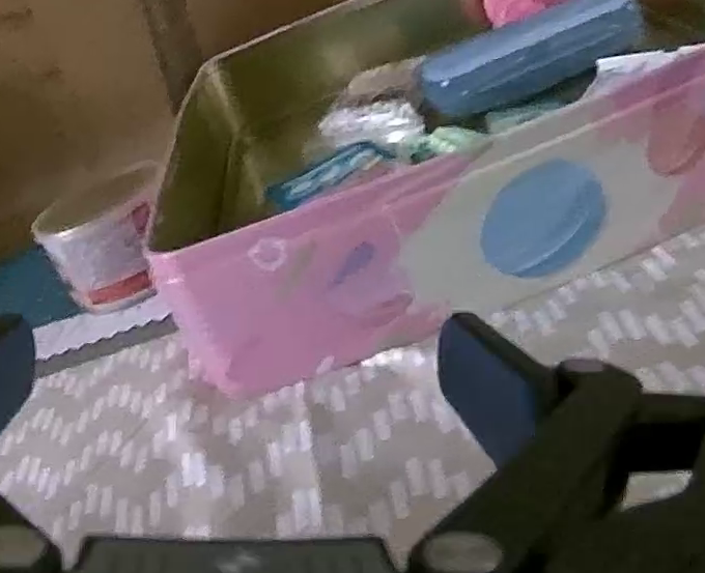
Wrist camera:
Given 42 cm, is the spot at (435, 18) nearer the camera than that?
No

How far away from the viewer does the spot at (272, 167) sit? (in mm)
491 mm

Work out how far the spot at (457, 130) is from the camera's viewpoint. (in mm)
426 mm

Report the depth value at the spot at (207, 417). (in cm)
29.7 cm

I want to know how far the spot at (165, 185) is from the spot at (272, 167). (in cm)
15.5 cm

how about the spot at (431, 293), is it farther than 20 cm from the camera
Yes

